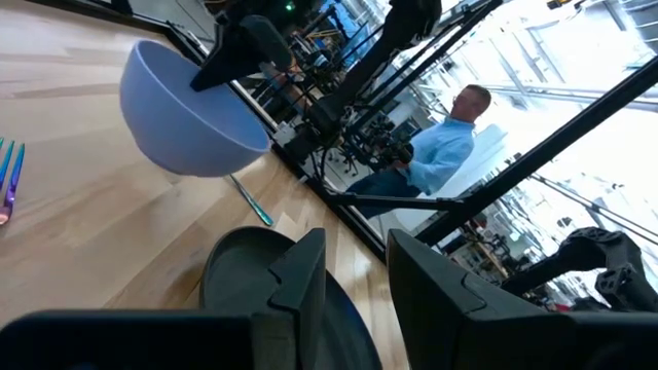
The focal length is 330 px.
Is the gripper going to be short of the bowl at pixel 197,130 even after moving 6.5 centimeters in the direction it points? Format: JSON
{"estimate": true}

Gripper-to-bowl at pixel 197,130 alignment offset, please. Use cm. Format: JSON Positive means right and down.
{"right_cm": -11.5, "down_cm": -0.9}

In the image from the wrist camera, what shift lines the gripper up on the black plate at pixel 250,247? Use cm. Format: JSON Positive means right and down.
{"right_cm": -10.5, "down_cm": 14.1}

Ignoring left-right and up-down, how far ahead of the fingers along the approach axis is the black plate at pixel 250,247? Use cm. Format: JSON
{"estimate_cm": 24.3}

